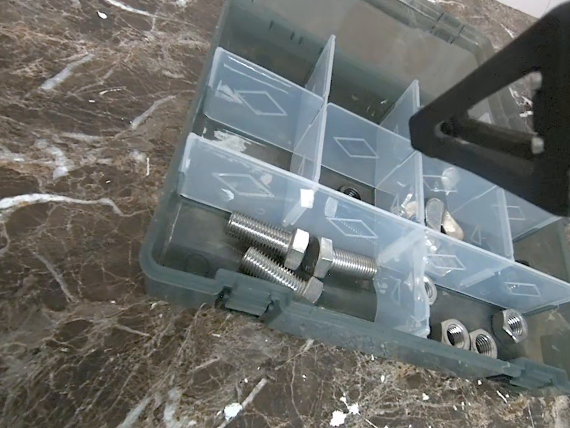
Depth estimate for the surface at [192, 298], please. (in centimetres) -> 21.3 centimetres
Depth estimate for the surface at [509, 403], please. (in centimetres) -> 27.5 centimetres
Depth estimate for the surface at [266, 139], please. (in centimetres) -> 29.2 centimetres
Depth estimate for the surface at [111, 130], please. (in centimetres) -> 25.7 centimetres
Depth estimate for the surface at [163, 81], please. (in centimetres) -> 28.9 centimetres
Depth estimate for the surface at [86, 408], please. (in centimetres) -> 18.7 centimetres
